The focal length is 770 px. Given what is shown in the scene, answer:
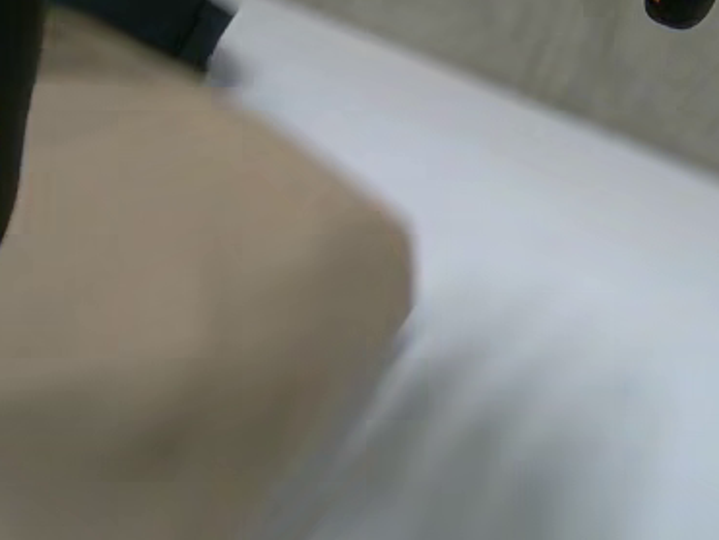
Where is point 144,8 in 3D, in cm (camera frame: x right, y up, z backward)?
(-11.8, 14.4, -40.8)

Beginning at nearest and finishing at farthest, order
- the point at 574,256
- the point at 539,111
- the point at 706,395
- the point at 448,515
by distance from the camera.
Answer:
1. the point at 448,515
2. the point at 706,395
3. the point at 574,256
4. the point at 539,111

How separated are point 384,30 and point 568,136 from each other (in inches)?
8.93

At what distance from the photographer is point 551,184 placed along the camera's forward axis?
0.48 meters

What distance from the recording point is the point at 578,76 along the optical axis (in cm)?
62.8

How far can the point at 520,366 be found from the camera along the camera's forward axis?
0.998 feet

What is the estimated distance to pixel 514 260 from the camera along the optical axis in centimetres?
37.9

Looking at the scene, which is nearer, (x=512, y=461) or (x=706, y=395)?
(x=512, y=461)

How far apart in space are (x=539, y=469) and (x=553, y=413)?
0.103ft

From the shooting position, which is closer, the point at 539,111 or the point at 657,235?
the point at 657,235

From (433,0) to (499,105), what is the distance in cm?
13.4

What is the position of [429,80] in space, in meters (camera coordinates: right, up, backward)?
(0.059, 0.161, -0.634)

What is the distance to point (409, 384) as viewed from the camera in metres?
0.28

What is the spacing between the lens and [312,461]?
0.785ft

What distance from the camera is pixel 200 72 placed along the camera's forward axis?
44.8 centimetres

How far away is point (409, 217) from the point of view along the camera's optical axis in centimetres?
39.1

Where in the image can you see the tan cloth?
(37, 473)

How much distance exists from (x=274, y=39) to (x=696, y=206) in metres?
0.35
